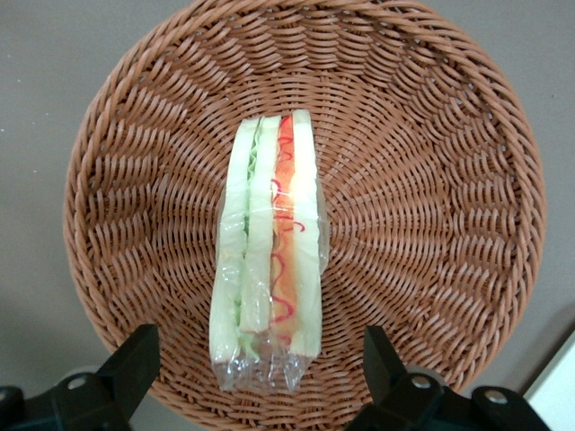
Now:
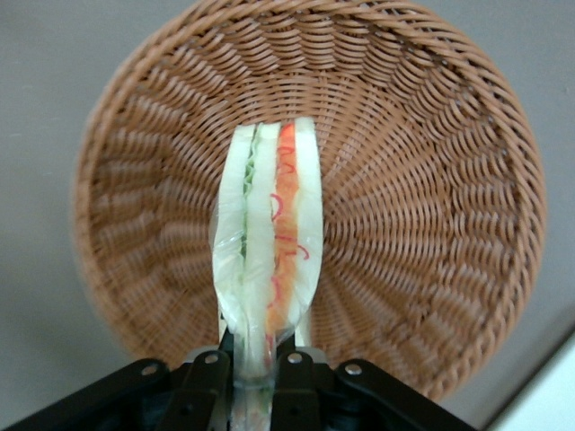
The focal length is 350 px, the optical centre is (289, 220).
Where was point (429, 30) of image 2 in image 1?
[431, 28]
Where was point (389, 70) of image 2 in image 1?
[391, 69]
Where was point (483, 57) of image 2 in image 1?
[483, 55]
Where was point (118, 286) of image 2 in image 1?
[107, 289]
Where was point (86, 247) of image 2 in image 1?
[78, 244]
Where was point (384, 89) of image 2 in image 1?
[384, 89]
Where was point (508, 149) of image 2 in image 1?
[509, 143]
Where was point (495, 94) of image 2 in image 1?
[495, 91]
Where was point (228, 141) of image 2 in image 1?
[229, 137]
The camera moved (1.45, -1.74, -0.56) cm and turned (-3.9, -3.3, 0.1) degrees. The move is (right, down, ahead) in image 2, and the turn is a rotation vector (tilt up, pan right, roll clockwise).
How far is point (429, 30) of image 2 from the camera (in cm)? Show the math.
Same point in image 1: (431, 28)
Lens distortion: small
With the camera's turn undone = (431, 28) rotated by (3.9, 3.3, -0.1) degrees = (461, -10)
Disparity in y = -10 - 30 = -40 px
Pixels from centre = -10 - 220 = -230 px
Depth = (focal length * move down - pixels from centre * move ahead) / disparity = (350 * (-1.74) - (-230) * (-0.56)) / (-40) = (-609 - 128.8) / (-40) = -737.8 / (-40) = 18.4 cm
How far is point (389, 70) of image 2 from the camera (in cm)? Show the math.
Same point in image 1: (391, 69)
Lens distortion: small
With the camera's turn undone = (391, 69) rotated by (3.9, 3.3, -0.1) degrees = (417, 36)
Disparity in y = 36 - 70 = -34 px
Pixels from centre = 36 - 220 = -184 px
Depth = (focal length * move down - pixels from centre * move ahead) / disparity = (350 * (-1.74) - (-184) * (-0.56)) / (-34) = (-609 - 103.04) / (-34) = -712.04 / (-34) = 20.9 cm
